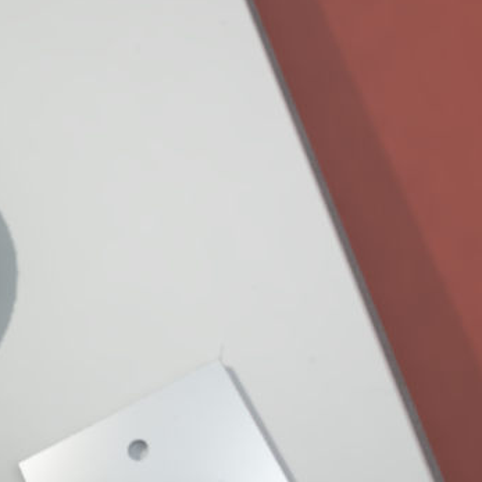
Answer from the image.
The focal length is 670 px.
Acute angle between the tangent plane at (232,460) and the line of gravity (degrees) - 90°
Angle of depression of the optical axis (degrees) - 65°
